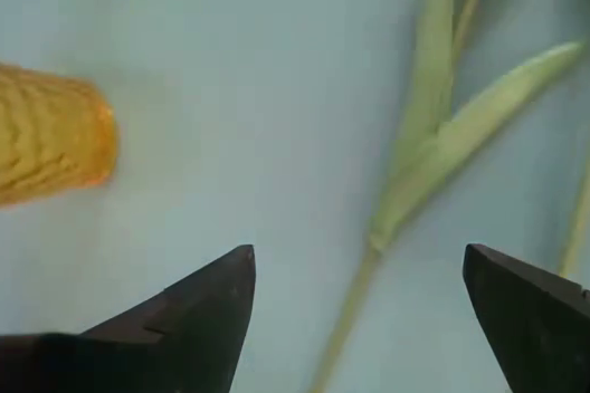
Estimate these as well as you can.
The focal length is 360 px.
Going 88 mm along the direction the fingers point: short of the yellow vase located at (41,124) still? nope
Left/right offset of the leaf located at (444,153) with respect to the end effector (millimeters)? Tell me briefly. 29 mm right, more or less.
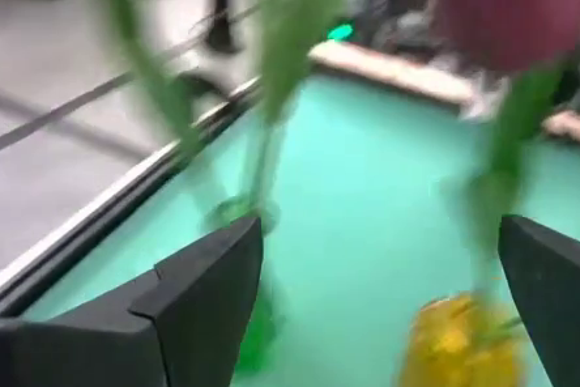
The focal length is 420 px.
Going 70 mm along the direction the fingers point: short of the yellow vase located at (451,368) still? yep
Left/right offset of the yellow vase located at (451,368) with respect to the end effector (millimeters)? Tell me briefly. 51 mm right, more or less.
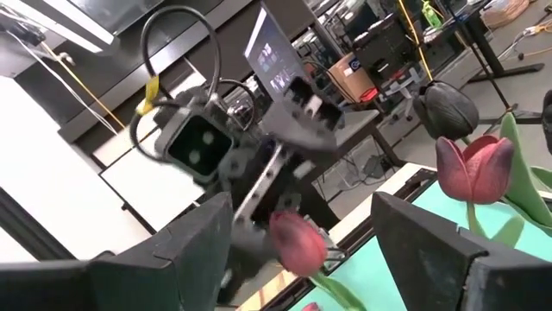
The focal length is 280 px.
Going 40 mm along the direction the fingers point: short of the leaf located at (522,193) still? yep
Left/right offset of the leaf located at (522,193) with respect to the end effector (millimeters)? Tell me briefly. 155 mm right, more or less.
